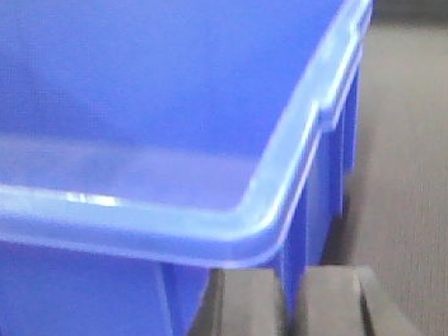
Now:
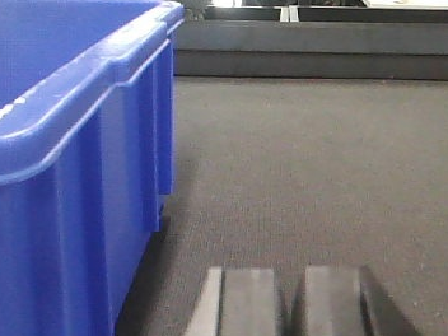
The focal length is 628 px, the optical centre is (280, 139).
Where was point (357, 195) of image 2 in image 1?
out of view
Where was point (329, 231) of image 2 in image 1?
out of view
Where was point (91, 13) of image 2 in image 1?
[287, 4]
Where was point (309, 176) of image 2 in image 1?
out of view
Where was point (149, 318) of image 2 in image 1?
hidden
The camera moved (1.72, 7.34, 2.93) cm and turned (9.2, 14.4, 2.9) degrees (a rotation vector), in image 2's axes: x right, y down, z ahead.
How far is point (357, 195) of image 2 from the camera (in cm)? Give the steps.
Same point in image 1: out of view, so can't triangulate
Depth: about 56.7 cm
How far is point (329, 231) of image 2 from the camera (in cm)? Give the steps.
Same point in image 1: out of view, so can't triangulate
Depth: about 50.1 cm
